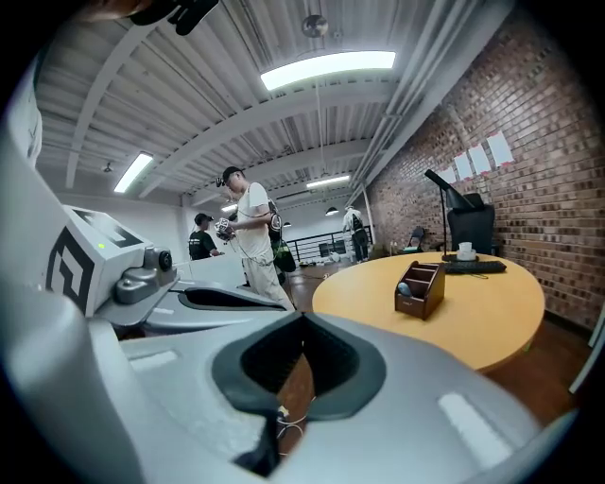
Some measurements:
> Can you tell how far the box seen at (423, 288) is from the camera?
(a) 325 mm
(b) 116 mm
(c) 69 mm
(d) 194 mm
a
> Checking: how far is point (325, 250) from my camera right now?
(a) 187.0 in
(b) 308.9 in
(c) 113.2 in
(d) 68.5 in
a
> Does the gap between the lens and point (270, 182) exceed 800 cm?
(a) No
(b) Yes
a
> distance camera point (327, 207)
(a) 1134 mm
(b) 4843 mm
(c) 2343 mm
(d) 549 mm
b
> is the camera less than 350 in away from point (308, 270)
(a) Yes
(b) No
a
